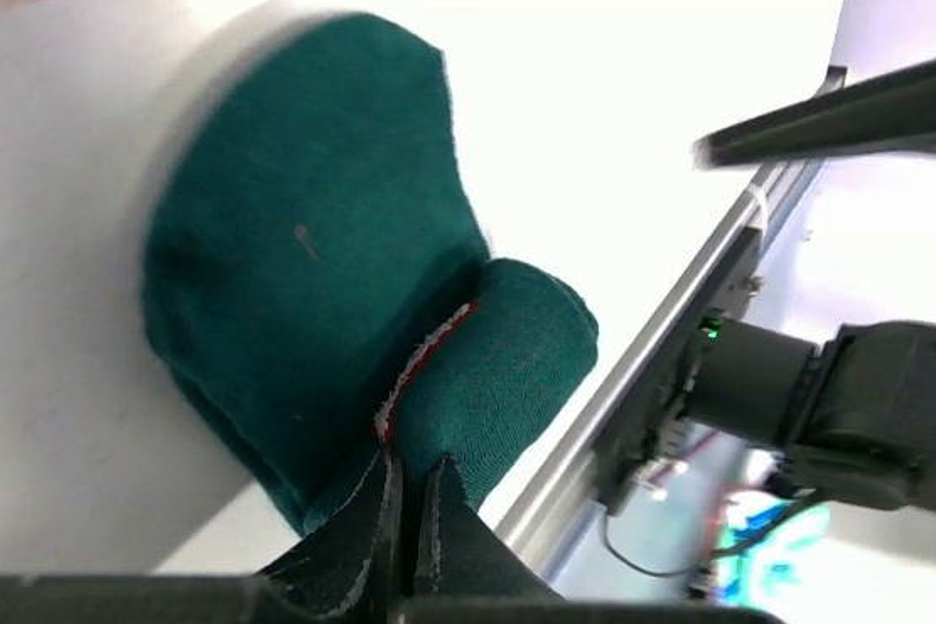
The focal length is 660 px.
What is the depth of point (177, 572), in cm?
14.5
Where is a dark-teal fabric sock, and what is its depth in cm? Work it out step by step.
Location: (314, 245)
Edges: (232, 90), (441, 453)
Apparent size = sqrt((441 - 232)^2 + (453 - 90)^2) = 419 px
True size ≈ 8.0 cm
Depth = focal length * true size / apparent size = 660 * 8.0 / 419 = 12.6 cm
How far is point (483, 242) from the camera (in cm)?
17.6
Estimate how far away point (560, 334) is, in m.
0.164
